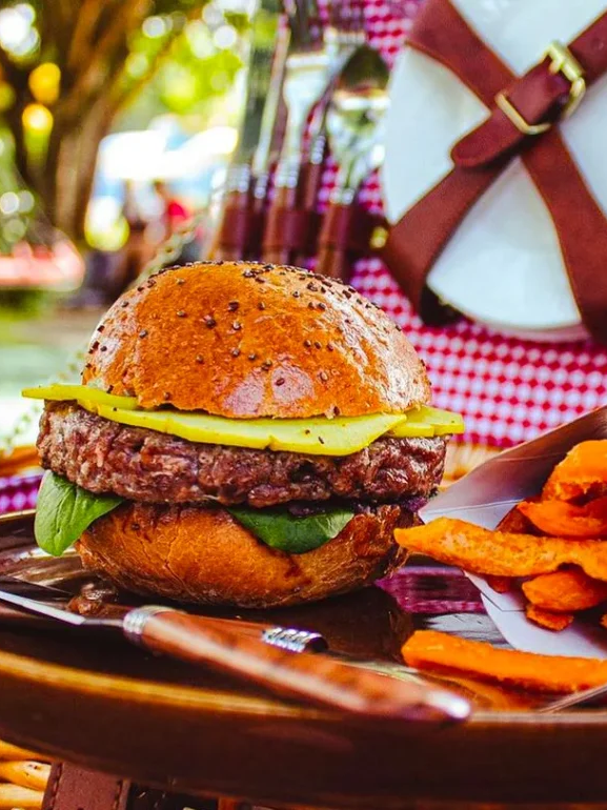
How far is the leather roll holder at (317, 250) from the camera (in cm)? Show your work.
Endpoints: (290, 229), (385, 229)
Actual size ≈ 5.6 cm
Apparent size = 385 − 290 = 95 px
Focal length ≈ 1140 px
Depth = focal length × actual size / apparent size = 1140 × 5.6 / 95 = 67.2 cm
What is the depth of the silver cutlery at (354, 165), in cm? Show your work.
Endpoints: (363, 44), (337, 279)
Actual size ≈ 13.8 cm
Apparent size = √((363 − 337)² + (279 − 44)²) = 236 px
Depth = focal length × actual size / apparent size = 1140 × 13.8 / 236 = 66.7 cm
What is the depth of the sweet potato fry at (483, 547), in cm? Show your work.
Endpoints: (396, 529), (564, 564)
Actual size ≈ 5.2 cm
Apparent size = √((564 − 396)² + (564 − 529)²) = 172 px
Depth = focal length × actual size / apparent size = 1140 × 5.2 / 172 = 34.5 cm
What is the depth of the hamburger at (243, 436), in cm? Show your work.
Endpoints: (39, 428), (462, 428)
Actual size ≈ 14.4 cm
Apparent size = 462 − 39 = 423 px
Depth = focal length × actual size / apparent size = 1140 × 14.4 / 423 = 38.8 cm
